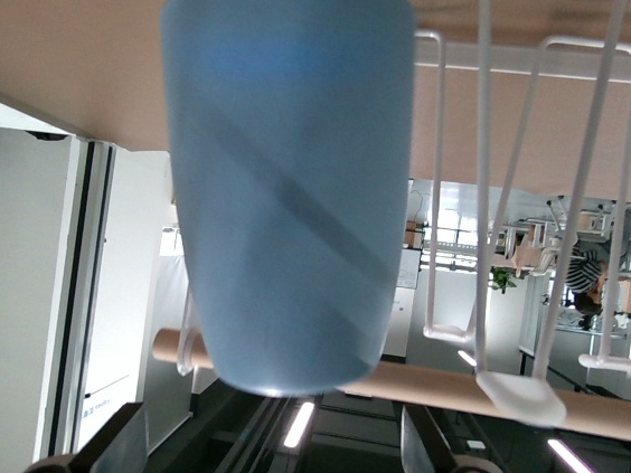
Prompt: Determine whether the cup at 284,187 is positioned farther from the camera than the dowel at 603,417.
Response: no

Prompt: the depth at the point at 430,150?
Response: Somewhere near 18.8 in.

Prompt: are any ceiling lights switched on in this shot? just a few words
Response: yes, a few are glowing

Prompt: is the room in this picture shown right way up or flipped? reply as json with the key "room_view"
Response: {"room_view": "flipped"}

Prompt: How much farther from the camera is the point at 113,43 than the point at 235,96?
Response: The gap is 7.3 in.

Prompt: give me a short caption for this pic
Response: blue cup by a white wire rack

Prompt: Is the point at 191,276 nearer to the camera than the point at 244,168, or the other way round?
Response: Looks like the point at 244,168.

